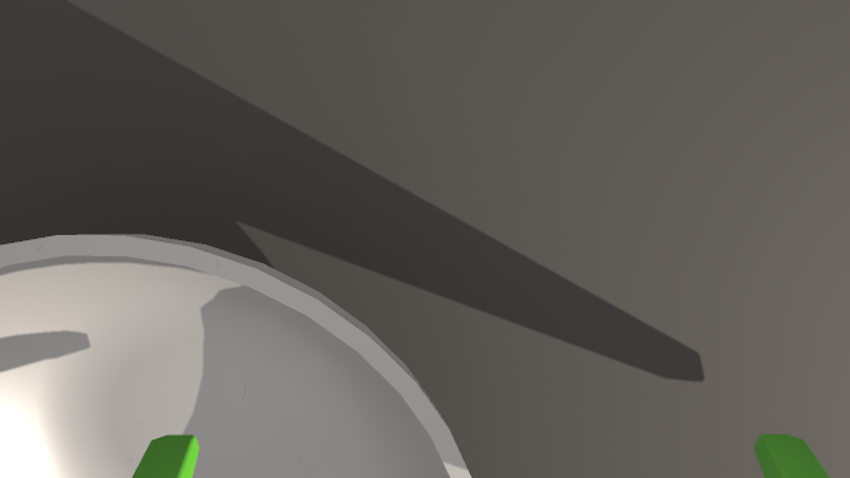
(1) Is the gripper currently to the right of the bowl at 197,368, so that it must move left?
Solution: yes
(2) distance from fingertips to the spot at 105,336?
Solution: around 71 mm
(3) fingertips—the spot at 733,45 distance?
Solution: around 76 mm
